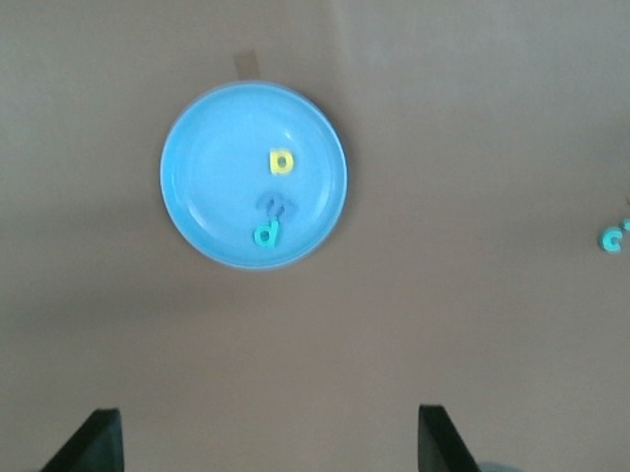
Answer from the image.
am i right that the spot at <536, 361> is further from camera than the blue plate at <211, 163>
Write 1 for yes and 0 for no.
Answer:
1
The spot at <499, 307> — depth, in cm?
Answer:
Around 60.6 centimetres.
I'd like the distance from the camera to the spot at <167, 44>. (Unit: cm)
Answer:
Around 51.4 centimetres.
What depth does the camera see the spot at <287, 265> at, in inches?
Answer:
Around 22.8 inches.
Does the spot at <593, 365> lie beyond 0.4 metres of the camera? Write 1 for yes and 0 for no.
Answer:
1
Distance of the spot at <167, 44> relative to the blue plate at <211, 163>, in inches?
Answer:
Around 5.1 inches.
